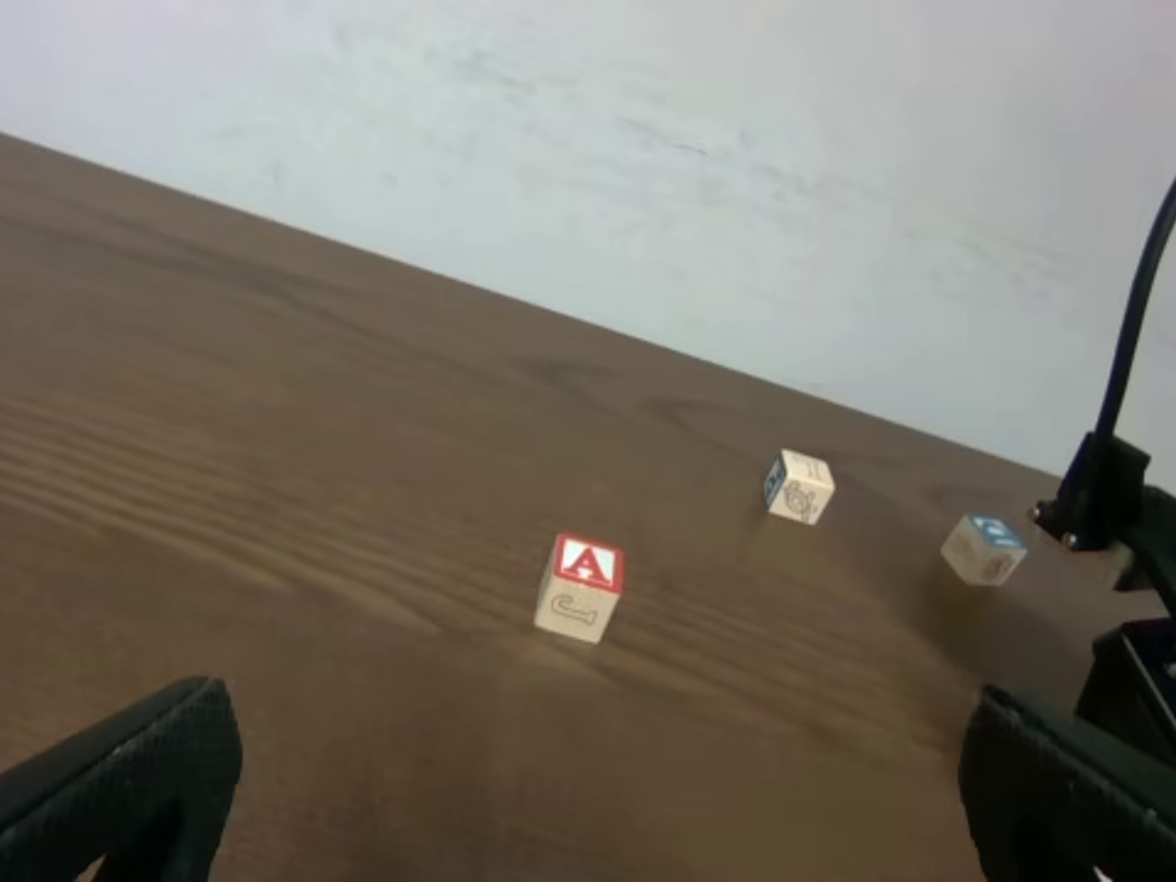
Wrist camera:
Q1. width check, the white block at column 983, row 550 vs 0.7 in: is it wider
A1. yep

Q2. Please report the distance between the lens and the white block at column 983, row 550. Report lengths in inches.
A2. About 18 in.

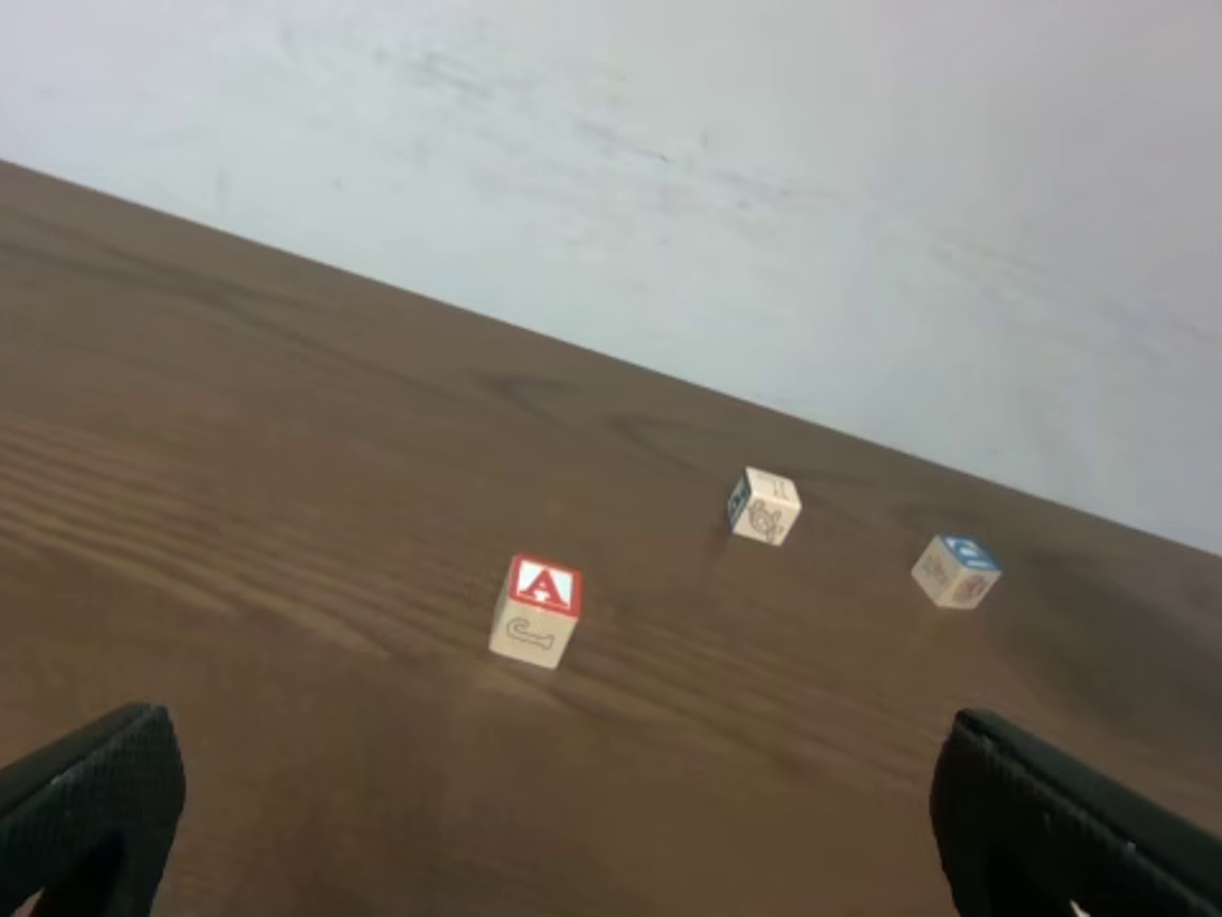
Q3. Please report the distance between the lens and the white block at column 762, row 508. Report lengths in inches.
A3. About 18 in.

